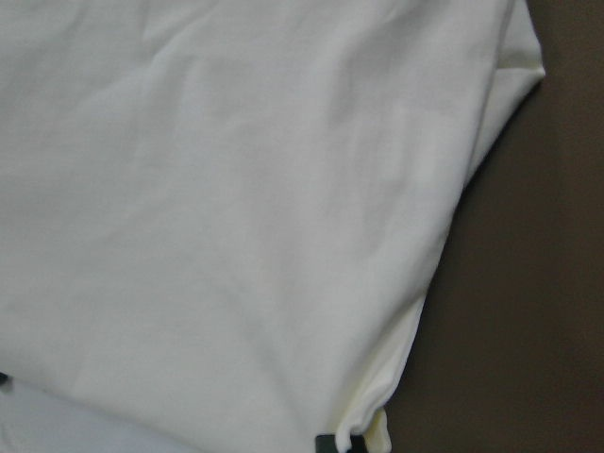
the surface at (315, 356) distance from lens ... 19.1 centimetres
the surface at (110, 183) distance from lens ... 24.3 centimetres
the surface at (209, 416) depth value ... 21.1 centimetres
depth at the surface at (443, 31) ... 19.5 centimetres
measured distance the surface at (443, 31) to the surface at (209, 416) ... 20.9 centimetres
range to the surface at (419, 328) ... 21.1 centimetres
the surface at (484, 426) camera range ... 20.8 centimetres
